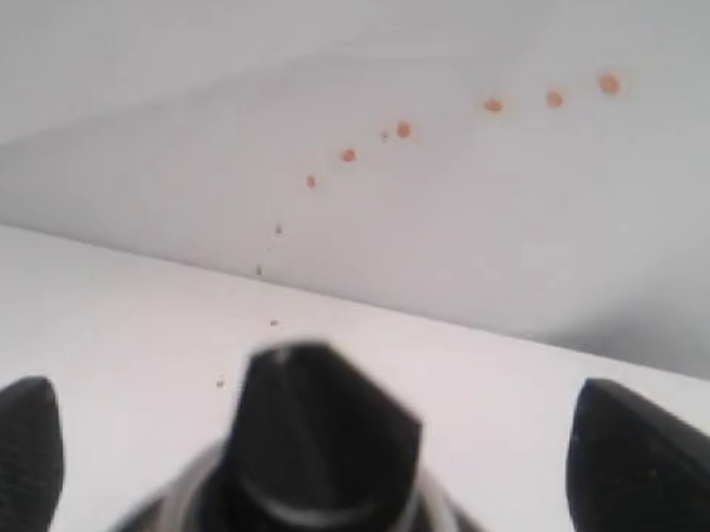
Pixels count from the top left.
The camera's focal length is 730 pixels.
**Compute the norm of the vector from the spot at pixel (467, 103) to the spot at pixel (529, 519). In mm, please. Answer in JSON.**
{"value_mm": 172}

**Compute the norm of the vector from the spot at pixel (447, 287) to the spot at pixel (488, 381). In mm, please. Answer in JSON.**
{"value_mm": 54}

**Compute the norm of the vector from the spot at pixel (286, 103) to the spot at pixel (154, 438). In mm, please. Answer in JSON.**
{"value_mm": 163}

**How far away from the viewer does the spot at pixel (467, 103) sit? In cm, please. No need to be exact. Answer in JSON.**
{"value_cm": 33}

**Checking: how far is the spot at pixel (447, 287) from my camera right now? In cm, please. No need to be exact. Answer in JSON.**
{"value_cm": 38}

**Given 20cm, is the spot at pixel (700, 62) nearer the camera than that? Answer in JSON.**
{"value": false}

